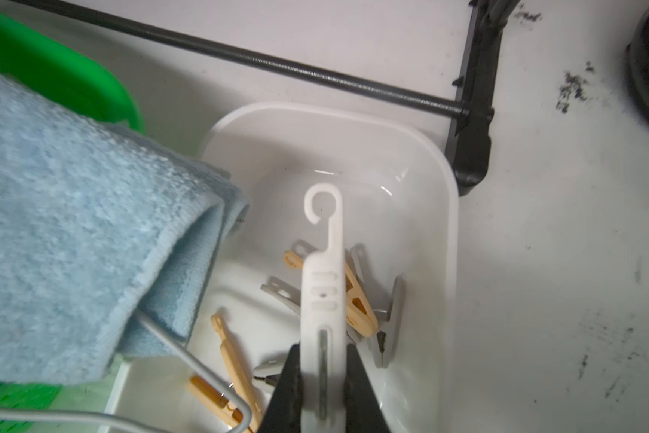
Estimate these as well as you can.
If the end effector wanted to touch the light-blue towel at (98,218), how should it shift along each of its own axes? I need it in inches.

Left 3.2 in, up 1.8 in, forward 0.7 in.

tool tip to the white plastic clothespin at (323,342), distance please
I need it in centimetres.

1.9 cm.

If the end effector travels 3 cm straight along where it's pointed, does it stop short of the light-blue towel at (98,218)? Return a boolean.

False

